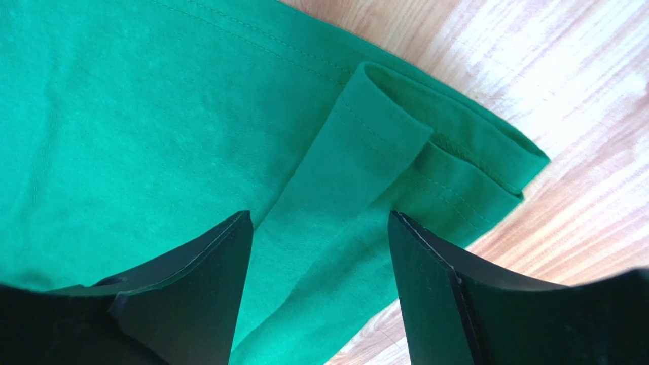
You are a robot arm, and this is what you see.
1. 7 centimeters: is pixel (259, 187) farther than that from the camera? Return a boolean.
true
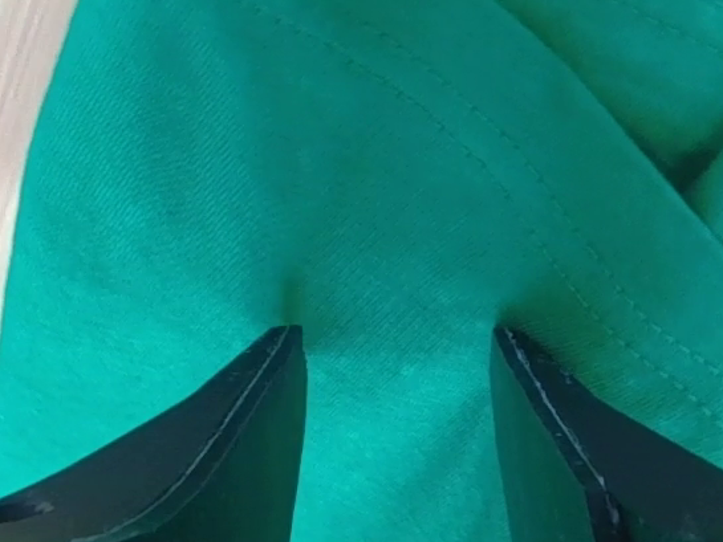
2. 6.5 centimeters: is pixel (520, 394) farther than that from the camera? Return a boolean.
true
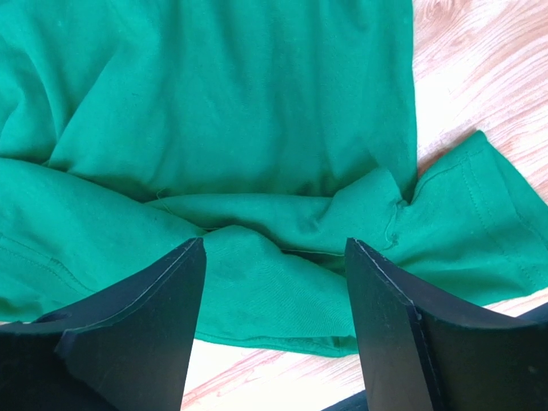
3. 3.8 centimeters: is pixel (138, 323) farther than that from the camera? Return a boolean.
true
